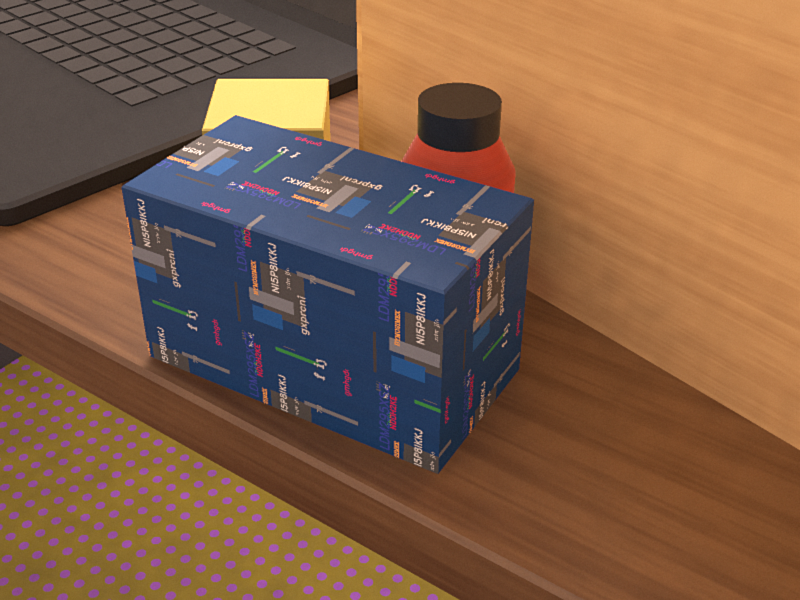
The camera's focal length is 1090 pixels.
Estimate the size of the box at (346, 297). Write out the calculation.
True span ≈ 14.5 cm
Edges: (129, 236), (520, 346)
Span in the image = √((520 − 129)² + (346 − 236)²) = 406 px
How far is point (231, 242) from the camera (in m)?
0.356
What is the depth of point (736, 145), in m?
0.345
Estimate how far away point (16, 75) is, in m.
0.594
